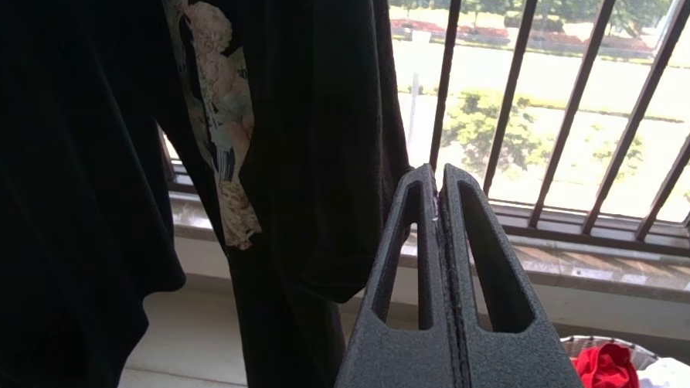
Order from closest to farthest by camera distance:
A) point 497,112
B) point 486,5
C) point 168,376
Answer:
point 486,5
point 497,112
point 168,376

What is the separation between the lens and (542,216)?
3.879 ft

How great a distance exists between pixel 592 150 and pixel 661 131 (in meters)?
0.138

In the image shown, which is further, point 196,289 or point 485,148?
point 196,289

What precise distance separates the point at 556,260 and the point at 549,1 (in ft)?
1.980

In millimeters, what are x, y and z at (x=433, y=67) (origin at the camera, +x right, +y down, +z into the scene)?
(174, -249, 980)

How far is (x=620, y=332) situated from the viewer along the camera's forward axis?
1.239 metres

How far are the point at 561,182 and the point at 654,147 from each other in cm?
20.7

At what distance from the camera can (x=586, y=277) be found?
1.122m

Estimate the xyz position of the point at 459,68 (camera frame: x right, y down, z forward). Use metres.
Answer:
(0.222, -0.246, 0.970)

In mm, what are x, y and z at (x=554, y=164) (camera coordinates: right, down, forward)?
(447, -64, 1042)

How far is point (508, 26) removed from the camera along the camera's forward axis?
889 mm

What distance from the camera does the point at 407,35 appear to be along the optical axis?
947mm

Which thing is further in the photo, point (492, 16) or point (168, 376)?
point (168, 376)

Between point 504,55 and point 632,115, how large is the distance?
28.6 cm

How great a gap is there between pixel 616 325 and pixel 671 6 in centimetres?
79.2

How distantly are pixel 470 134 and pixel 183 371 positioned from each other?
35.77 inches

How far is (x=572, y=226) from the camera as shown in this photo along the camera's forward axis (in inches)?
45.57

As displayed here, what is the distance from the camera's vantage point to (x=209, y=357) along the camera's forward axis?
130.4cm

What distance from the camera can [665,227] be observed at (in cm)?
115.3

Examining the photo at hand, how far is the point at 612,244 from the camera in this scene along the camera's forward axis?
3.751 feet

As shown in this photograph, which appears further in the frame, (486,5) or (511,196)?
(511,196)

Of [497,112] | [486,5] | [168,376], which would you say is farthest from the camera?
[168,376]
